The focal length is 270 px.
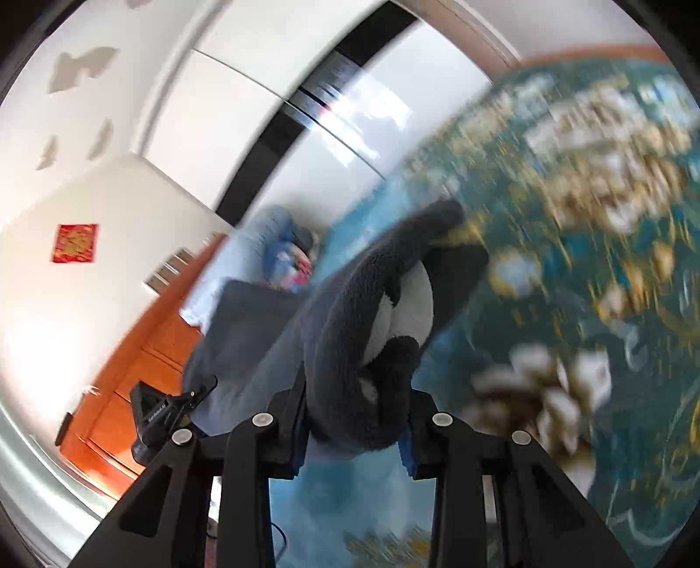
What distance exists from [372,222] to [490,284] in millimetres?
343

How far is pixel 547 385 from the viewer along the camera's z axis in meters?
0.132

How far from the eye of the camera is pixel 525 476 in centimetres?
4.7

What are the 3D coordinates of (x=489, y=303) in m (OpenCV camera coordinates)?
(0.118, 0.002, 0.205)

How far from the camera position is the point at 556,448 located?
0.106 metres

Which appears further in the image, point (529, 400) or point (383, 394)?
point (529, 400)

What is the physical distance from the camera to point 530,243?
7.28 inches

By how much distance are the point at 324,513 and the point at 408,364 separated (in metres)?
0.276

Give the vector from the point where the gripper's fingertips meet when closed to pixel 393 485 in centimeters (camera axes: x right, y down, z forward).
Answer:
(3.8, 12.7, 6.5)

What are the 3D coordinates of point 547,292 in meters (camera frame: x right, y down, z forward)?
(0.145, -0.005, 0.158)

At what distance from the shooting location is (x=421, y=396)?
9.2 centimetres

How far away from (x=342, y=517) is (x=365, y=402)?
0.243 m

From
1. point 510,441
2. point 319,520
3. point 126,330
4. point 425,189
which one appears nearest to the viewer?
point 510,441

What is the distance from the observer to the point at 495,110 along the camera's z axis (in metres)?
0.284

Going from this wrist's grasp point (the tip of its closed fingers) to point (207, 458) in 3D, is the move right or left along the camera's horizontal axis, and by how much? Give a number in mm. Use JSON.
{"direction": "left", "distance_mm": 42}

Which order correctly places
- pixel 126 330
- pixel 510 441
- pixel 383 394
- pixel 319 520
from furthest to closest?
pixel 126 330
pixel 319 520
pixel 383 394
pixel 510 441

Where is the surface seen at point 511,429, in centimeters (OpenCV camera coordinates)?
(10.8, 8.6, 14.0)

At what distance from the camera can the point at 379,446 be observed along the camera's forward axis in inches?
2.99

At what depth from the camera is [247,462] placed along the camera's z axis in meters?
0.056

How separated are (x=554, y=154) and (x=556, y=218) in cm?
8.4

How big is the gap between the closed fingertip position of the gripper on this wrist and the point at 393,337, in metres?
0.035

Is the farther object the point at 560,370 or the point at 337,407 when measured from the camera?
the point at 560,370

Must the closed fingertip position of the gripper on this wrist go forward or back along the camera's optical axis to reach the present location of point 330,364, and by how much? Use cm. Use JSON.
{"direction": "back", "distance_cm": 4.5}

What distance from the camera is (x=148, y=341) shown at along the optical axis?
3.328 feet

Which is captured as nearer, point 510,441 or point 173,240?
point 510,441

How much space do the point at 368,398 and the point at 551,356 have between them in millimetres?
138

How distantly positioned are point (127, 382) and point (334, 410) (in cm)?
127.7
